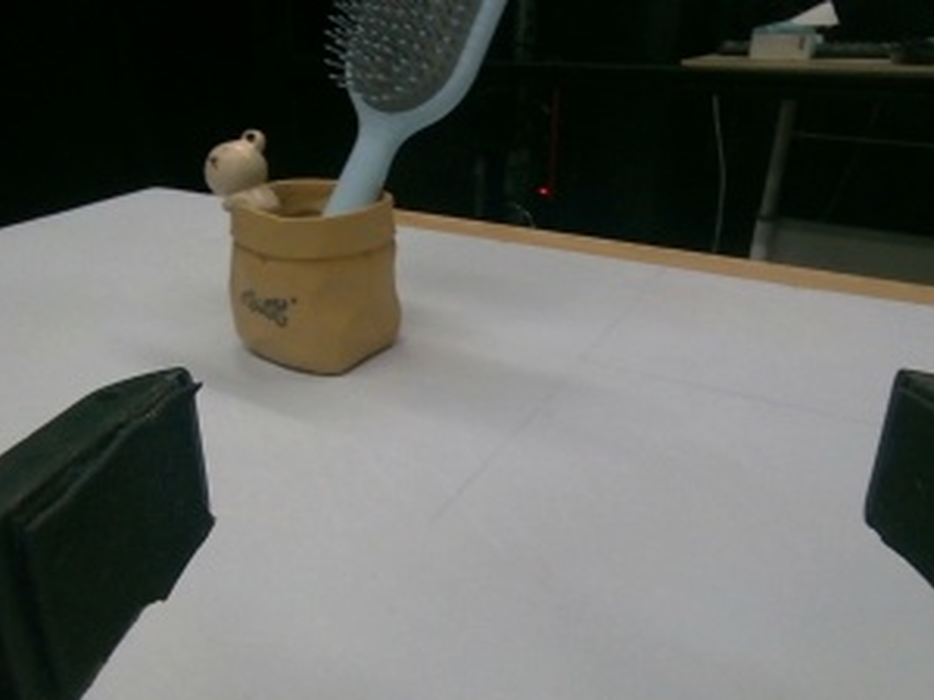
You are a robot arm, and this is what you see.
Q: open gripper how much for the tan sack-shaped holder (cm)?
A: roughly 7.7cm
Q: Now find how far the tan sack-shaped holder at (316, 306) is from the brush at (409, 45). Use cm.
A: roughly 12.6cm
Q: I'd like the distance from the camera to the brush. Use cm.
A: roughly 30.6cm
